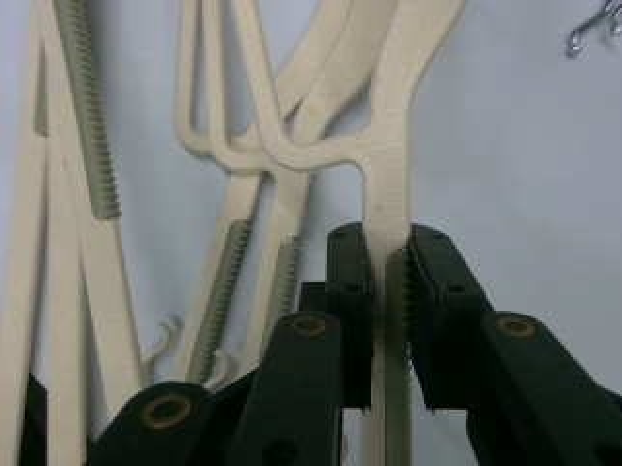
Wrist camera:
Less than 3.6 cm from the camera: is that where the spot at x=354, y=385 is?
no

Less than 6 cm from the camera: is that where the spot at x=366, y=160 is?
no

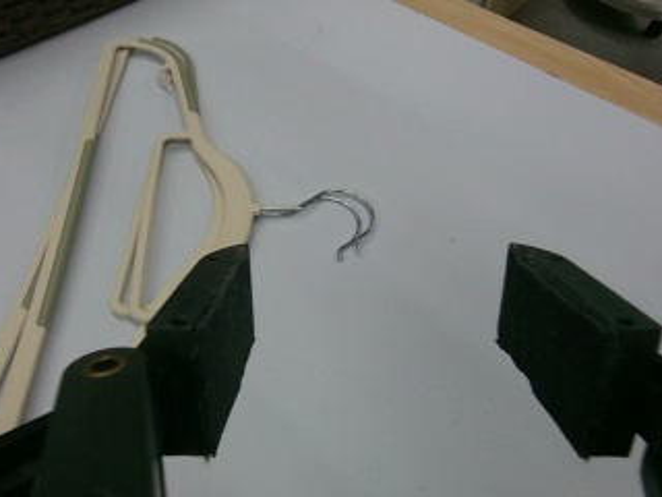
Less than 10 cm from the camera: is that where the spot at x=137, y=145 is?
no

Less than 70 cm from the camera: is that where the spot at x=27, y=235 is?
yes

